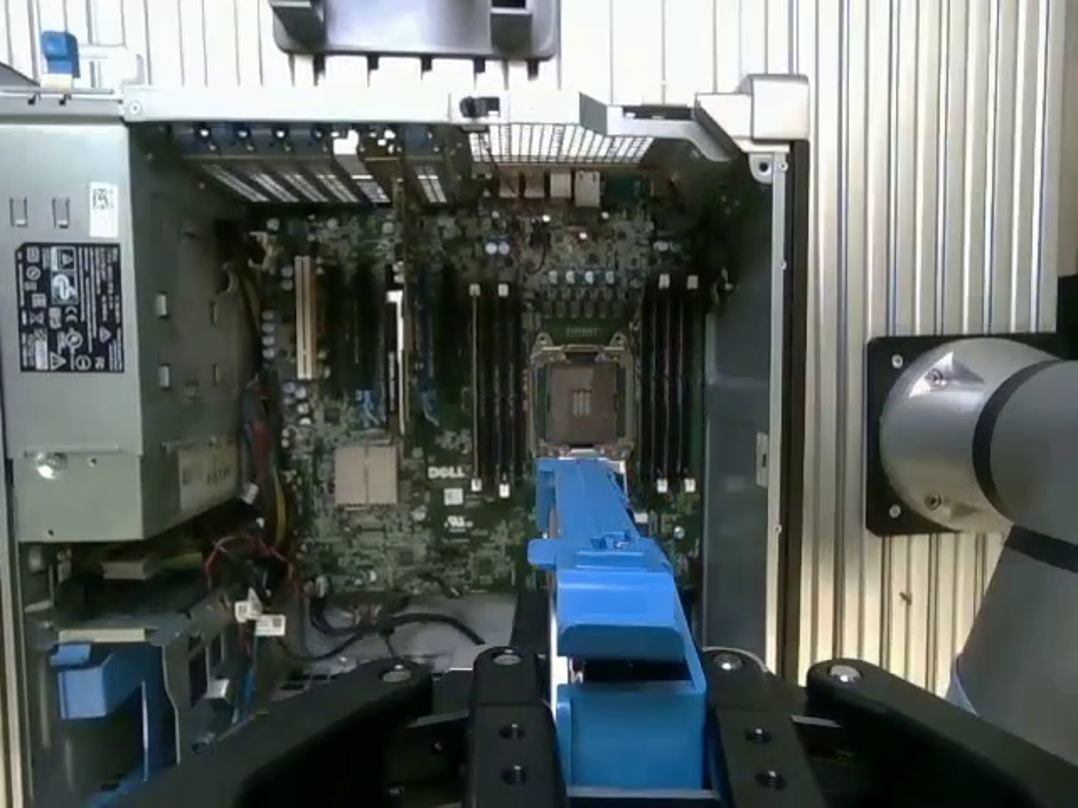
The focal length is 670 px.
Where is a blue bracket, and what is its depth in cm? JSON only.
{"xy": [630, 733], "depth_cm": 9.9}
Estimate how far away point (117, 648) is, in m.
0.365
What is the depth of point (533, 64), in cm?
49.5
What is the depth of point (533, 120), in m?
0.333
